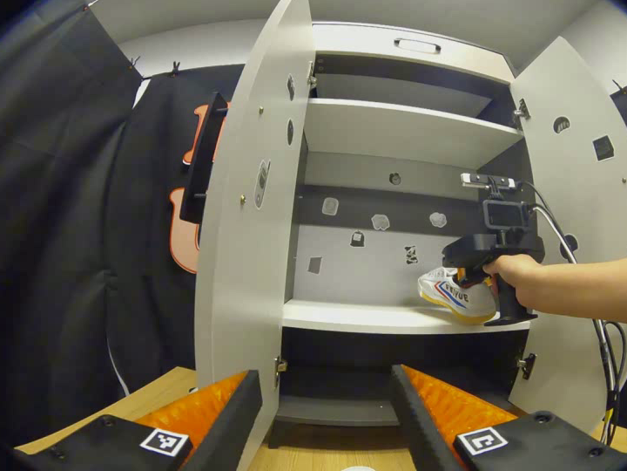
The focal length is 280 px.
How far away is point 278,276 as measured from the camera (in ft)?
1.24

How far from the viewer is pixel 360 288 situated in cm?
68.6

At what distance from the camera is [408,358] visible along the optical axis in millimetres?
637

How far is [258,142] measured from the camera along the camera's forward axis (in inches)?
9.60

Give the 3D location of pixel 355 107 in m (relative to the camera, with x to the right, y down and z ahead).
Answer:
(0.081, -0.288, 0.495)

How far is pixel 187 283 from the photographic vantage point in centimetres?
84.5

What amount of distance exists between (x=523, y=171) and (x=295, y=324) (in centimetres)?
57.0

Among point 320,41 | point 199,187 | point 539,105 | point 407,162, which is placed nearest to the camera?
point 199,187

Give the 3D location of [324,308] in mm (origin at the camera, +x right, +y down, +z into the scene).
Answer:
(22, 170, 554)

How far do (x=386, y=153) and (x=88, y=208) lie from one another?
37.23 inches

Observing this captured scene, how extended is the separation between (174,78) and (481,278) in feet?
4.50

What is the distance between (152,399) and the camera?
20.80 inches

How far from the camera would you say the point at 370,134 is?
0.59 meters

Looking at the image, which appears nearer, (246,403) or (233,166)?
(246,403)

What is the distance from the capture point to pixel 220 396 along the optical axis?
4.29 inches

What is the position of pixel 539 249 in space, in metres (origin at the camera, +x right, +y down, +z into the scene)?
(0.307, 0.019, 0.287)

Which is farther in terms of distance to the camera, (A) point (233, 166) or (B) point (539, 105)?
(B) point (539, 105)

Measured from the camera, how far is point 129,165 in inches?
33.05

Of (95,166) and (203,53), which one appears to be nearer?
(95,166)

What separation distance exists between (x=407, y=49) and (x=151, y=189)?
0.94 meters

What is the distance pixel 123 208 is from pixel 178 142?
1.104 feet

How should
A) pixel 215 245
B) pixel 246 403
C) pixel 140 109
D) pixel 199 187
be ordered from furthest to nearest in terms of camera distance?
pixel 140 109 → pixel 199 187 → pixel 215 245 → pixel 246 403

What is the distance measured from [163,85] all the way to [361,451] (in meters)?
1.56
